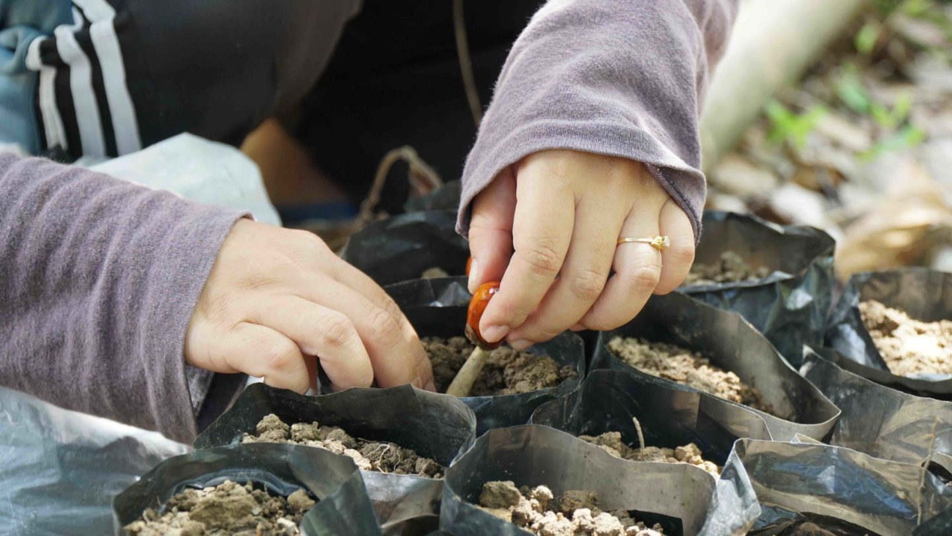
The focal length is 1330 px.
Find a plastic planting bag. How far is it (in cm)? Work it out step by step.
Location: (594, 473)
Edges: (448, 473), (757, 505)
Apparent size = √((757 − 448)² + (505 − 473)²) = 311 px
Physical size ≈ 10.5 cm
Depth = focal length × physical size / apparent size = 1330 × 10.5 / 311 = 44.9 cm
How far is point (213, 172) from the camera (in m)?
0.613
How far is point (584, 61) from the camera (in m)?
0.504
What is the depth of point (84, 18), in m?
0.570
